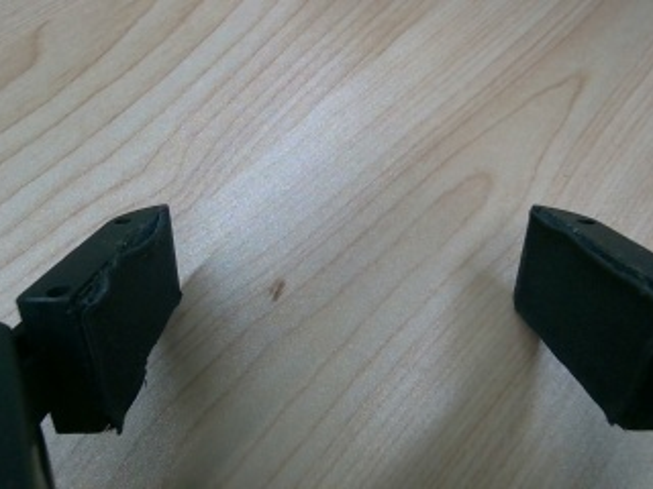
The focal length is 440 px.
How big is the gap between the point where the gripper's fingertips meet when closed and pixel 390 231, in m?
0.01

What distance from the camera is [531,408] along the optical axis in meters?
0.09

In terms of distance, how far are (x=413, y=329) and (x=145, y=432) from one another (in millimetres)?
60

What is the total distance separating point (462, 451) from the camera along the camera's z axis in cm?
8.9

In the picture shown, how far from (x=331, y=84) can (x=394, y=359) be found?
7.9cm

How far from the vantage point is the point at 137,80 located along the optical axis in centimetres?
12.7

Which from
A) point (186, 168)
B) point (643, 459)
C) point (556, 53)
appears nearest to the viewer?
point (643, 459)

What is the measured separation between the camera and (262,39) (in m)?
0.14

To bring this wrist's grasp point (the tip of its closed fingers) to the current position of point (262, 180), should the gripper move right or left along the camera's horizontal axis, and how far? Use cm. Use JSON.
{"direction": "left", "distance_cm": 1.9}

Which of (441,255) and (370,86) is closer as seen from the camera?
(441,255)

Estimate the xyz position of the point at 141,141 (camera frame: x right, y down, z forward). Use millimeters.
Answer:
(-50, -28, 118)

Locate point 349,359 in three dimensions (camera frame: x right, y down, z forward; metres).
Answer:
(0.005, 0.025, 0.096)

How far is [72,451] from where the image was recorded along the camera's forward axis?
0.09m

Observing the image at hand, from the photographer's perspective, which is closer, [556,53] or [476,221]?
[476,221]

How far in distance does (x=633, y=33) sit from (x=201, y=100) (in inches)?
5.34

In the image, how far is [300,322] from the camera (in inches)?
3.91

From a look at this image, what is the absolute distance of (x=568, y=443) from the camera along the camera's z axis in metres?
0.09

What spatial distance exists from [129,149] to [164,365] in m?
0.06

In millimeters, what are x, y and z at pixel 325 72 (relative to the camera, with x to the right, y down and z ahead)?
(0, -51, 130)

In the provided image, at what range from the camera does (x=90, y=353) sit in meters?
0.06

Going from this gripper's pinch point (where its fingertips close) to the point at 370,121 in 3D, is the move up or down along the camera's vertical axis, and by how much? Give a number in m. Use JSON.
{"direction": "up", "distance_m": 0.030}

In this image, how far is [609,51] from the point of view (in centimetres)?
13.7

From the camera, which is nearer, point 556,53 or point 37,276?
point 37,276

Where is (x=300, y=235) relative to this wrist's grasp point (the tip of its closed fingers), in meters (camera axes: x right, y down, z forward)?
(-0.009, 0.002, 0.001)

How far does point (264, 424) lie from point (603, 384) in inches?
2.44

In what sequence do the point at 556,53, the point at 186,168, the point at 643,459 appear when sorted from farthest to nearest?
the point at 556,53, the point at 186,168, the point at 643,459
